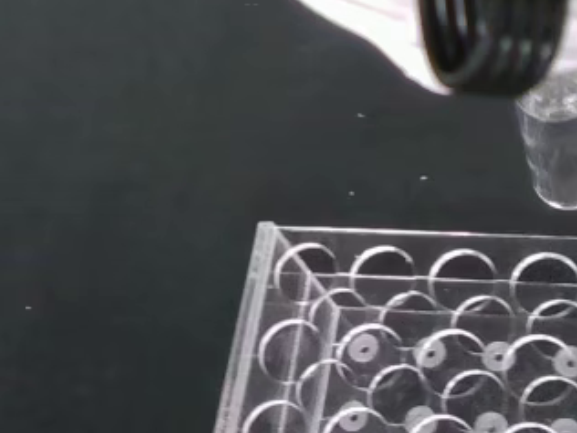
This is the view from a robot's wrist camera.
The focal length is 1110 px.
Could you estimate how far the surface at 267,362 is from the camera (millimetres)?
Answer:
About 331 mm.
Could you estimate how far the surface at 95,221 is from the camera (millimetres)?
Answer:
About 453 mm.
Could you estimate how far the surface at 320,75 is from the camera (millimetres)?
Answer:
About 449 mm.
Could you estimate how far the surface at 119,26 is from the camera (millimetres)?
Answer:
About 494 mm.
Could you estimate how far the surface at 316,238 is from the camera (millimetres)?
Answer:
About 342 mm.
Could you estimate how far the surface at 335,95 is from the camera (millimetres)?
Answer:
About 443 mm.
